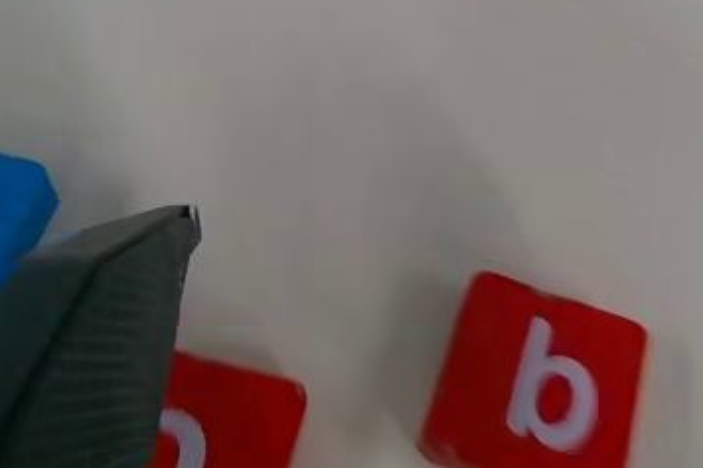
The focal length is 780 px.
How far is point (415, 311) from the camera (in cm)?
13.2
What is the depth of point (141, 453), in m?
0.08
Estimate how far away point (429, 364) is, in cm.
12.8
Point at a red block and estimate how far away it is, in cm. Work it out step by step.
Location: (534, 403)
Edge pixels: (444, 362), (630, 424)
Span in the image = sqrt((630 - 444)^2 + (424 - 362)^2) = 196 px
True span: about 3.0 cm
Distance = focal length * true span / span in the image = 780 * 3.0 / 196 = 11.9 cm
